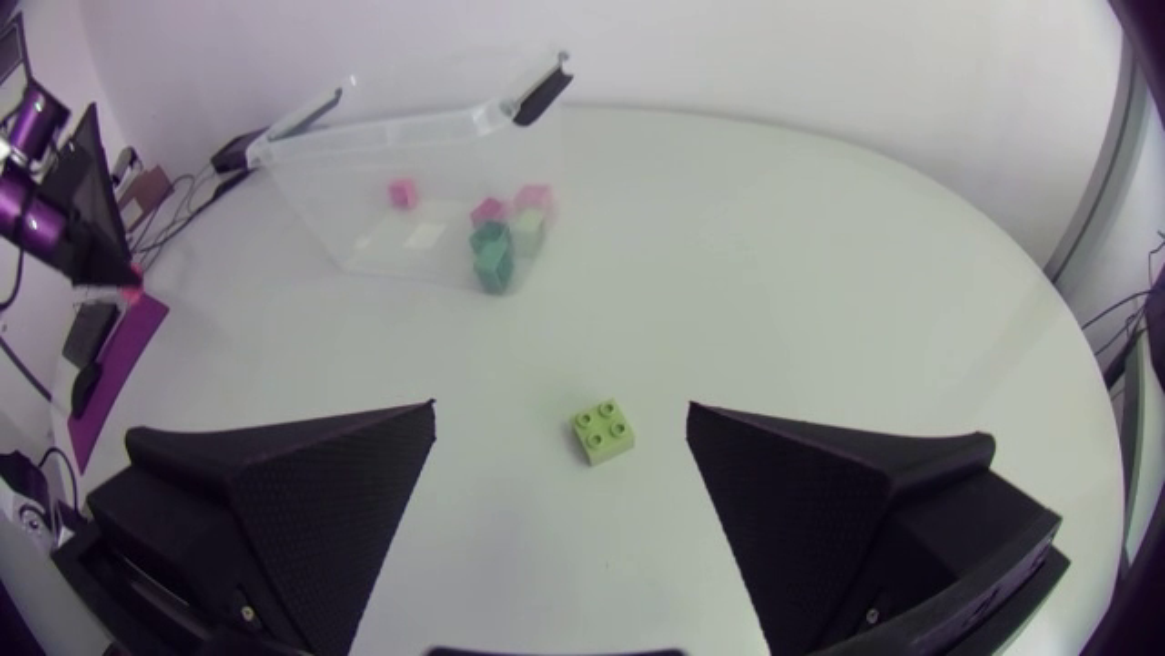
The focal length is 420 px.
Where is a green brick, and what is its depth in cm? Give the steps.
Pixel: (605, 434)
Opposite edges: (592, 408), (615, 454)
Span in pixels = √((615 - 592)² + (454 - 408)²) = 51 px
Real span ≈ 3.3 cm
Depth = focal length × real span / span in pixels = 420 × 3.3 / 51 = 27.2 cm
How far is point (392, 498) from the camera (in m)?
0.077
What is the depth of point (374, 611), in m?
0.196
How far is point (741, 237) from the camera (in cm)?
38.0
